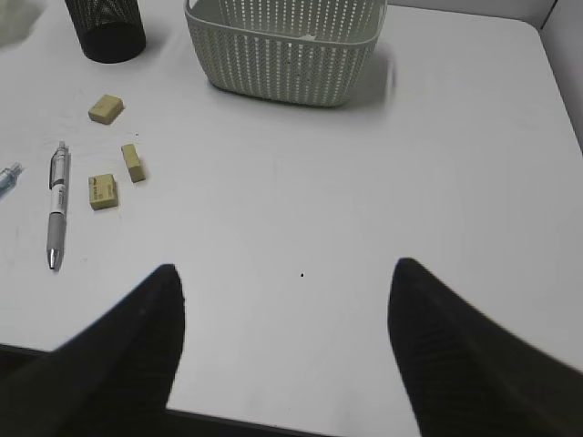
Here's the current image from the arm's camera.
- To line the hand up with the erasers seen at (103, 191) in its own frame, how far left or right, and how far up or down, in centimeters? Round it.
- 16 cm left, 9 cm down.
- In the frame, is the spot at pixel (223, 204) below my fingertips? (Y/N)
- N.
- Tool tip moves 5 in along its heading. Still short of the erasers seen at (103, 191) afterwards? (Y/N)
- Y.
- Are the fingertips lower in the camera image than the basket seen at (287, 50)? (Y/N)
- Y.
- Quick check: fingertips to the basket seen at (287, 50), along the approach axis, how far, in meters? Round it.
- 0.36 m.
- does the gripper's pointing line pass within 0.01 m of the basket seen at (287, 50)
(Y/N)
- N.
